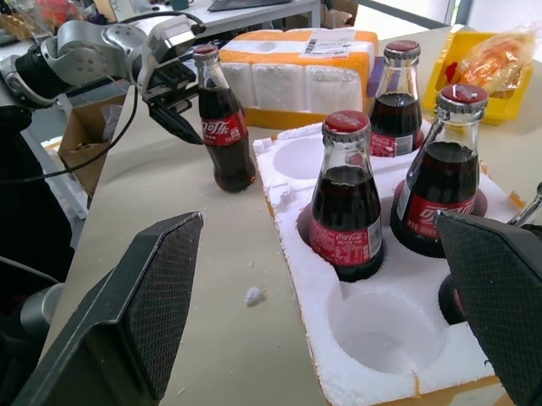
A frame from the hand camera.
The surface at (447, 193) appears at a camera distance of 0.229 metres.
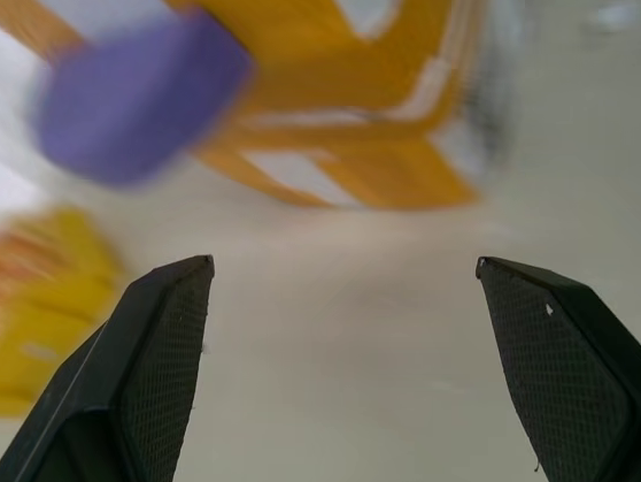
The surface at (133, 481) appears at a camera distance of 0.061 metres.
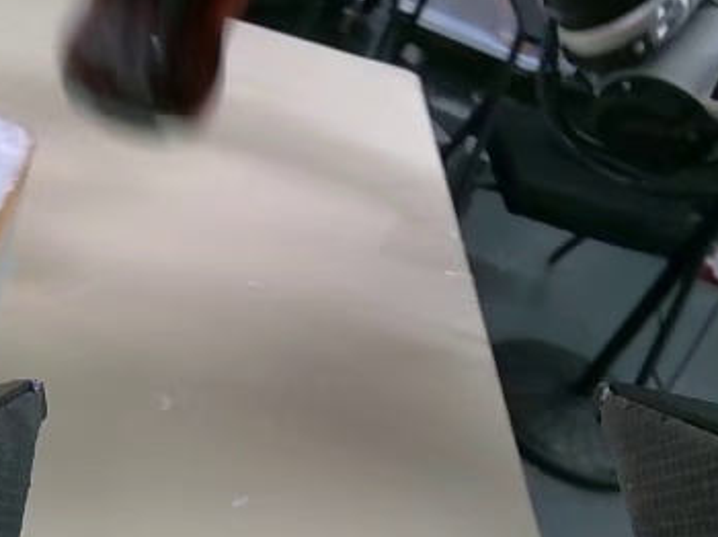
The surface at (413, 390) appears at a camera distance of 0.403 metres.
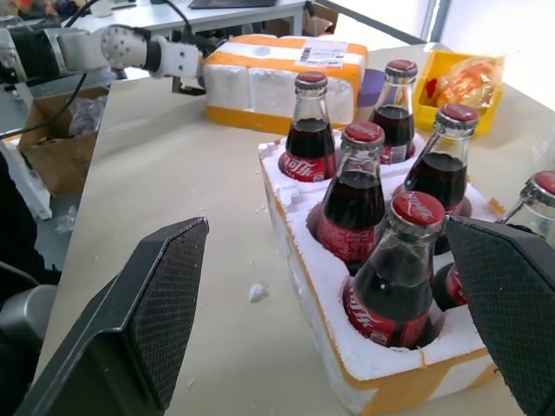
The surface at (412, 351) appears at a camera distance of 0.207 metres.
